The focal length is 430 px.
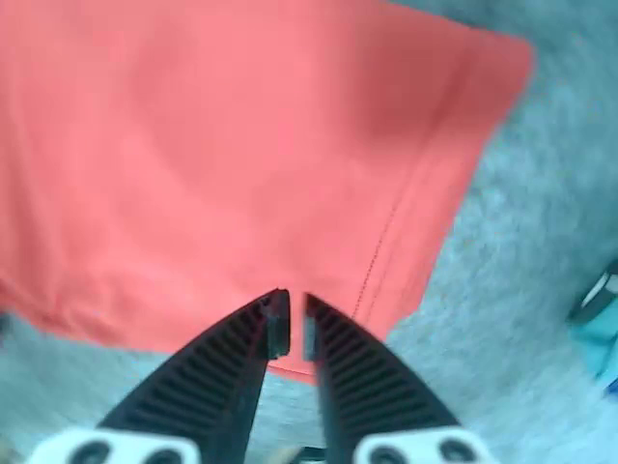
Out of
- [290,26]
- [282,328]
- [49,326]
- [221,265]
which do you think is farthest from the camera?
[49,326]

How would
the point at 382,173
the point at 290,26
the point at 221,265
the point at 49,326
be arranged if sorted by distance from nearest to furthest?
the point at 290,26, the point at 382,173, the point at 221,265, the point at 49,326

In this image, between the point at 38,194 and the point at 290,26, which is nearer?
the point at 290,26

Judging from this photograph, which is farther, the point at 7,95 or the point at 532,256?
the point at 532,256

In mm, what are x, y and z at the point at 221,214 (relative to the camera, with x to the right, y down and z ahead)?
(-40, -8, 178)

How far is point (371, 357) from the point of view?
0.102 m

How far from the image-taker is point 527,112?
154 mm

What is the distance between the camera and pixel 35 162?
167 mm

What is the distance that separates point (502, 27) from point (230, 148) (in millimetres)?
101

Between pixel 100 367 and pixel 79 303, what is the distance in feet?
0.146

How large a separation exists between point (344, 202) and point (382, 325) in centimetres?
7.0

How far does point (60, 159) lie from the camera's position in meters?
0.166

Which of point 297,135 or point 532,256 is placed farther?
point 532,256

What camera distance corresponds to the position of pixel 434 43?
14.3 cm

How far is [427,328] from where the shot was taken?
0.690 ft

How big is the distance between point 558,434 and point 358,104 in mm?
228

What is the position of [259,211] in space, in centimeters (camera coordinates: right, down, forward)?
(-2.4, -0.9, 17.7)

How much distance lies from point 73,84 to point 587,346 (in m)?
0.237

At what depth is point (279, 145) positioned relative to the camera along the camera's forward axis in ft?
0.531

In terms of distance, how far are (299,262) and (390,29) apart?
0.098 meters

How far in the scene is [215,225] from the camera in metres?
0.181

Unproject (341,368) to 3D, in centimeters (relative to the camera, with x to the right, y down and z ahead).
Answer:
(0.5, 3.1, 9.9)

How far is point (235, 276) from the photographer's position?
0.195 m
